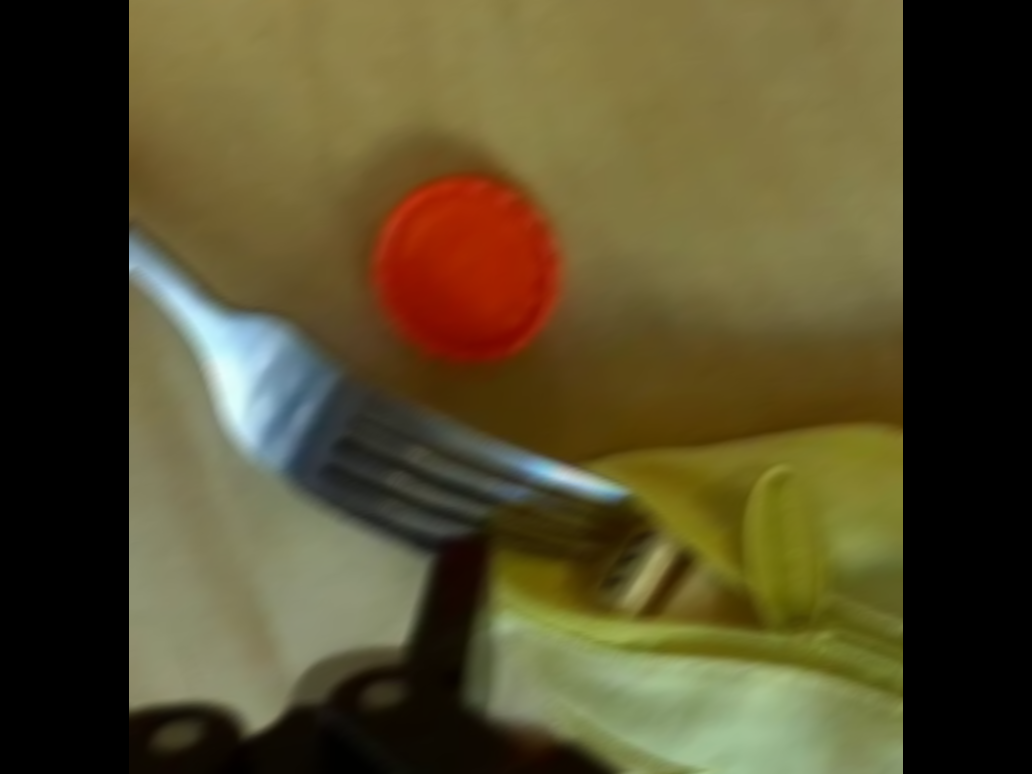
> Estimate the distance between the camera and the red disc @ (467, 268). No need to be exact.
8 inches.
